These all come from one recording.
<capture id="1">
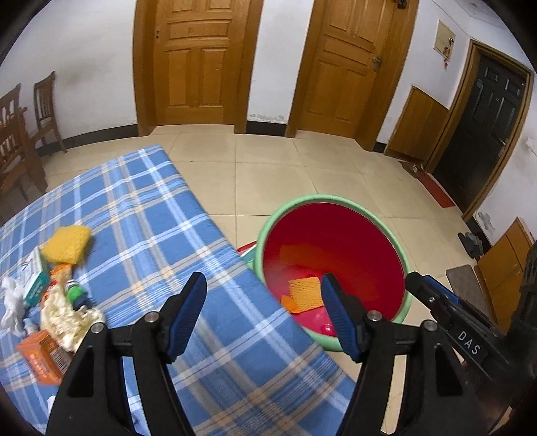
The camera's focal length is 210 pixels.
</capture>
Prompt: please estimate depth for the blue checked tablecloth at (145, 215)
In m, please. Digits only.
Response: 0.24

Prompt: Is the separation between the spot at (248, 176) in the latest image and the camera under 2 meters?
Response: yep

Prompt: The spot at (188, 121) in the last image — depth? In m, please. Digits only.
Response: 1.70

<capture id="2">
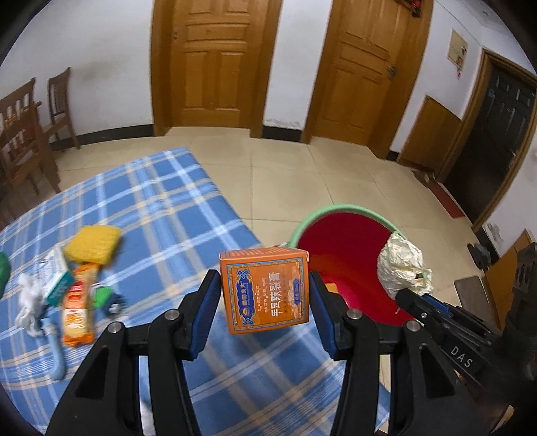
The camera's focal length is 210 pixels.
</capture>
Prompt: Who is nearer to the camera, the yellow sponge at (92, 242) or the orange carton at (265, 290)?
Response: orange carton

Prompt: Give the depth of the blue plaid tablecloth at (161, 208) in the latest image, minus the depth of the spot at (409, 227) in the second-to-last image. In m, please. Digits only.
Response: -0.91

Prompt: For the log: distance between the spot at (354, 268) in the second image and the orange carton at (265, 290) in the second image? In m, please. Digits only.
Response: 0.40

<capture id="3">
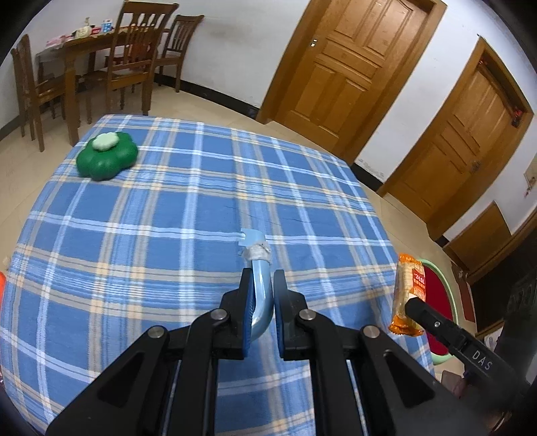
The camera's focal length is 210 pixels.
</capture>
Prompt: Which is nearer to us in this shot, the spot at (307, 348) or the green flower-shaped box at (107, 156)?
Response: spot at (307, 348)

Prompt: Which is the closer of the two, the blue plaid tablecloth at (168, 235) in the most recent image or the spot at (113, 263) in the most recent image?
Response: spot at (113, 263) in the most recent image

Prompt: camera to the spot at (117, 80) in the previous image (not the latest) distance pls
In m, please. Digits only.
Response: 1.11

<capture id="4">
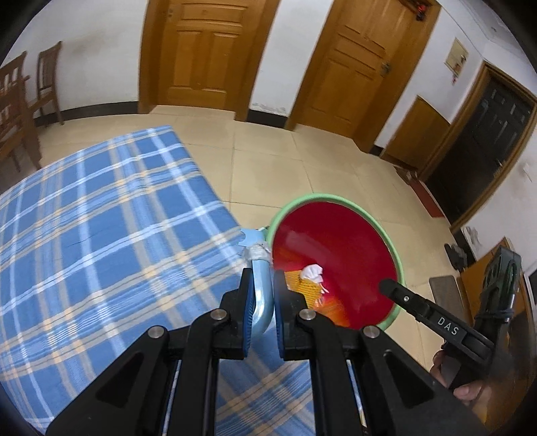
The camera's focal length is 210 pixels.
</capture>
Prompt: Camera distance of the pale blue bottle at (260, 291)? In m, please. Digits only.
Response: 0.11

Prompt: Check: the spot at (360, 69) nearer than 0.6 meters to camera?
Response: nope

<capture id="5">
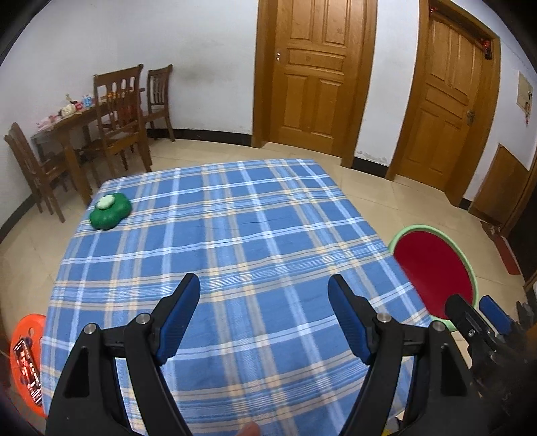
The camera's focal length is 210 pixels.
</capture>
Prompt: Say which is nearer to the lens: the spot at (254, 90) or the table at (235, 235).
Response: table at (235, 235)

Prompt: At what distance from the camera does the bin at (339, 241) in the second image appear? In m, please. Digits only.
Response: 0.40

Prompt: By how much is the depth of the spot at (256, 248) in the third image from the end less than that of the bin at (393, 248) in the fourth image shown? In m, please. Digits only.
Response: 0.19

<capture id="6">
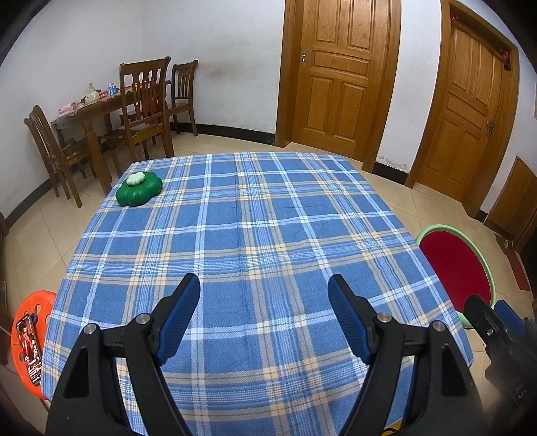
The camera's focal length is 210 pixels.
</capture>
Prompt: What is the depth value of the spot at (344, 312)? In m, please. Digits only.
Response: 0.09

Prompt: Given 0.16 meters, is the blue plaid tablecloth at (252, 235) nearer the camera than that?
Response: nope

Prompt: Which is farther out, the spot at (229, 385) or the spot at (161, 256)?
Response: spot at (161, 256)

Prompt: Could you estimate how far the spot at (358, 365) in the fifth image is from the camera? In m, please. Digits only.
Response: 0.17

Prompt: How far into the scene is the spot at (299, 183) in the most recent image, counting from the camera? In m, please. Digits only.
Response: 0.39

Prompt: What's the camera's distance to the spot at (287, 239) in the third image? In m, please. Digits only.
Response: 0.25

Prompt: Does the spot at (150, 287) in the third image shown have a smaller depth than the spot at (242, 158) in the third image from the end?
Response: yep

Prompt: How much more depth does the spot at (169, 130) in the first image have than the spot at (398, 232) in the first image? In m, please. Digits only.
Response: 0.49

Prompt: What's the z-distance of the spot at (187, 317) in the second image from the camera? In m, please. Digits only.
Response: 0.07

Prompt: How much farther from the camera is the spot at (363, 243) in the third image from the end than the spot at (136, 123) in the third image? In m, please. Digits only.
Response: 0.09

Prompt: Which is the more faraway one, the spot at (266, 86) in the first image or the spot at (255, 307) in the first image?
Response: spot at (266, 86) in the first image

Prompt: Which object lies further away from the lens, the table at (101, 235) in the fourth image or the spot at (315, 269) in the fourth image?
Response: spot at (315, 269) in the fourth image

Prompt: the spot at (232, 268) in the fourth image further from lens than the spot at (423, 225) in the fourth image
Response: nope

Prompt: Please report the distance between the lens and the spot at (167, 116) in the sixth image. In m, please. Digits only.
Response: 1.38

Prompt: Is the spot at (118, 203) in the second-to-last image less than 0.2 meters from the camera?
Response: nope

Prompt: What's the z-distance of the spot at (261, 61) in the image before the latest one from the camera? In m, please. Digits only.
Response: 1.38

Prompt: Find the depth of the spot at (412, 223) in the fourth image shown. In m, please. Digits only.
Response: 1.40

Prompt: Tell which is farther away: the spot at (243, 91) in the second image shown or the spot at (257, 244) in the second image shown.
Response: spot at (243, 91) in the second image shown

